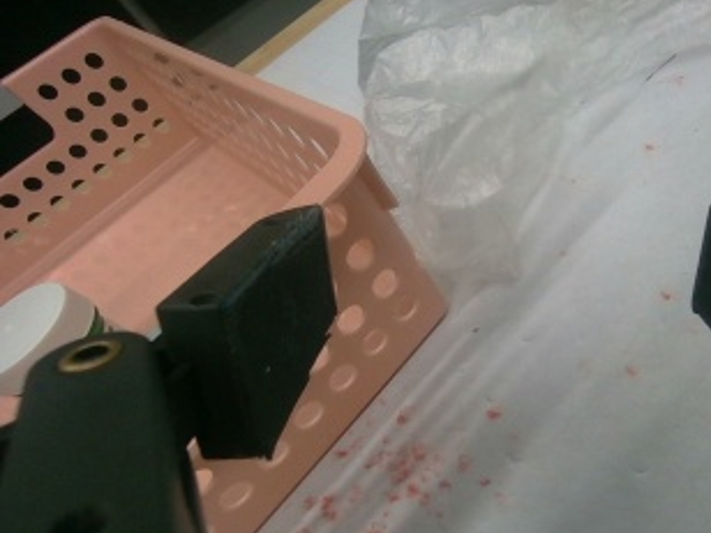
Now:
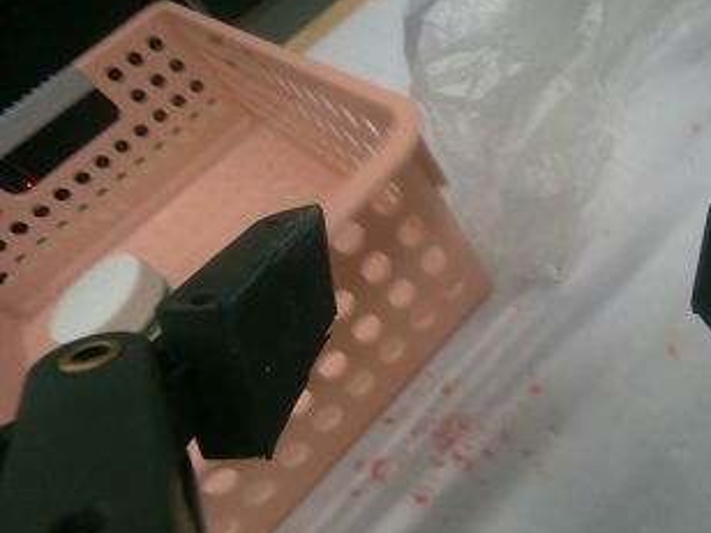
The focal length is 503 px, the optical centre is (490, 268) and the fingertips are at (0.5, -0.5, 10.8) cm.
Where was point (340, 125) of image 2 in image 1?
[288, 146]
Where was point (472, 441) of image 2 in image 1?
[428, 473]
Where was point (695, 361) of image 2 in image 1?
[654, 381]
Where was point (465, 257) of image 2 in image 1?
[418, 279]
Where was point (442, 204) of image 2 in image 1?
[392, 224]
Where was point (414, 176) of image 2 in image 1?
[362, 197]
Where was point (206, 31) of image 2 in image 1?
[150, 49]
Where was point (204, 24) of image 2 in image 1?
[147, 42]
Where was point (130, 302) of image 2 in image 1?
[54, 334]
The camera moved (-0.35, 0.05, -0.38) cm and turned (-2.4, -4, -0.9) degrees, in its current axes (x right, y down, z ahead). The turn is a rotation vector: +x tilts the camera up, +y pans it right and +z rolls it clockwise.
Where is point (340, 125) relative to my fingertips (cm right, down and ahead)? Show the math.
In image 1: (288, 146)
Lens distortion: small
With the camera's turn undone = (288, 146) rotated by (2.4, 4, 0.9) degrees = (328, 124)
Disparity in x = 328 − 340 = -12 px
Pixels from centre = 328 − 490 = -162 px
Depth = (focal length × move right − pixels from centre × move ahead) / disparity = (503 × (-0.35) − (-162) × (-0.38)) / (-12) = (-176.05 − 61.56) / (-12) = -237.61 / (-12) = 19.8 cm
Right of the camera = (x − centre x) × depth / focal length = (340 − 490) × 19.8 / 503 = -5.9 cm
Down from the camera = (y − centre y) × depth / focal length = (125 − 268) × 19.8 / 503 = -5.6 cm
From the fingertips = (right, down, depth) − fingertips = (-5.9, -5.6, 19.8) − (0.5, -0.5, 10.8) = (-6.4, -5.1, 9.0) cm
If I closed now, would that point be between the fingertips? no
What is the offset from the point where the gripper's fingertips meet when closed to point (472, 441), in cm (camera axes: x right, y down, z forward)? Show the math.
In image 1: (428, 473)
Lens distortion: small
With the camera's turn undone = (428, 473) rotated by (2.4, 4, 0.9) degrees = (461, 447)
Disparity in x = 461 − 472 = -11 px
Pixels from centre = 461 − 490 = -29 px
Depth = (focal length × move right − pixels from centre × move ahead) / disparity = (503 × (-0.35) − (-29) × (-0.38)) / (-11) = (-176.05 − 11.02) / (-11) = -187.07 / (-11) = 17.0 cm
Right of the camera = (x − centre x) × depth / focal length = (472 − 490) × 17.0 / 503 = -0.6 cm
Down from the camera = (y − centre y) × depth / focal length = (441 − 268) × 17.0 / 503 = 5.8 cm
From the fingertips = (right, down, depth) − fingertips = (-0.6, 5.8, 17.0) − (0.5, -0.5, 10.8) = (-1.1, 6.3, 6.2) cm
If I closed now, would that point be between the fingertips? no
